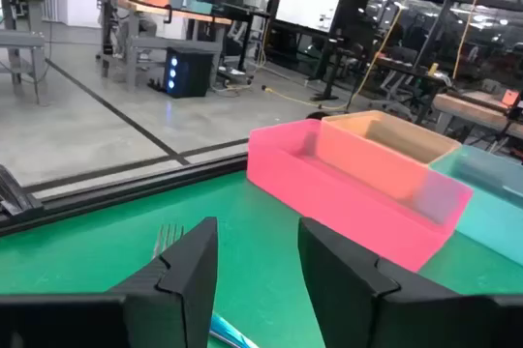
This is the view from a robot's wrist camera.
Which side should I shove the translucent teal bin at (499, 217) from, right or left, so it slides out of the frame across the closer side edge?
left

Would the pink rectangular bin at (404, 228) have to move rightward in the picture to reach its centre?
no

